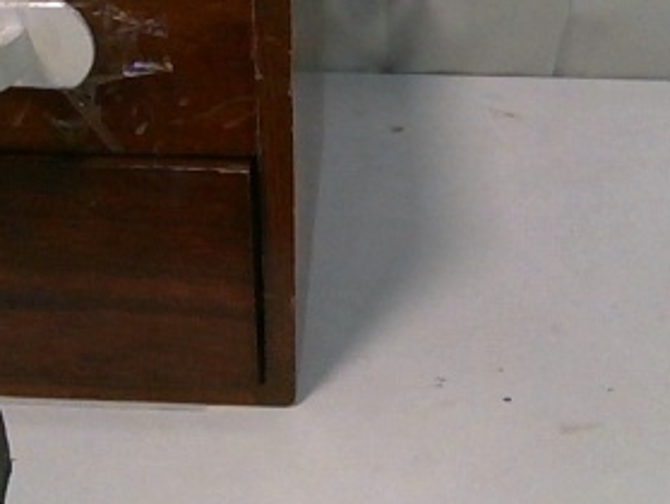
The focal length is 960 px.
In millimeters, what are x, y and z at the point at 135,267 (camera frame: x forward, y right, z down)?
(352, -74, 6)

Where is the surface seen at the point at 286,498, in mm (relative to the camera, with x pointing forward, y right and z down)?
(360, -18, 92)

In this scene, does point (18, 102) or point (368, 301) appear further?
point (368, 301)

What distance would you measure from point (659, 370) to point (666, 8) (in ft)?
1.010

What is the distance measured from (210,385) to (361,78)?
1.136ft

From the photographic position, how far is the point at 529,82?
2.210 ft

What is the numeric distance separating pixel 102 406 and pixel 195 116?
0.468ft

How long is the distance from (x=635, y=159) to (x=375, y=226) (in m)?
0.177

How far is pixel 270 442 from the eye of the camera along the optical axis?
0.383m

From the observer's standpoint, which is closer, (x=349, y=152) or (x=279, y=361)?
(x=279, y=361)

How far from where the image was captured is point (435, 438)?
0.387 meters

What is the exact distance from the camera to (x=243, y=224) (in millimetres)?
339

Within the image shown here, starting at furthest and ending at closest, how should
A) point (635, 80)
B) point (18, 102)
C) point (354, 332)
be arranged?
point (635, 80), point (354, 332), point (18, 102)

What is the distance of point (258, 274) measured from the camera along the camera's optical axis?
35.5cm

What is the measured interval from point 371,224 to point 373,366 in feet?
0.388

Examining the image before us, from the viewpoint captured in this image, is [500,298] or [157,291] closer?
[157,291]

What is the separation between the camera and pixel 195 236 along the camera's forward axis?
34.3 centimetres

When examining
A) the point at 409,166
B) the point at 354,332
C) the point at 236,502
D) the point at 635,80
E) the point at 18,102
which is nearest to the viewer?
the point at 18,102

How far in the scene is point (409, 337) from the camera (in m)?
0.441

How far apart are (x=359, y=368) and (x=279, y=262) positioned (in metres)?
0.088

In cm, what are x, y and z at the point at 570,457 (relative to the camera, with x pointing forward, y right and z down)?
(38.0, 9.2, 8.0)

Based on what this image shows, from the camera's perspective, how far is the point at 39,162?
1.081 ft

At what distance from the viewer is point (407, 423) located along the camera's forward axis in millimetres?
394
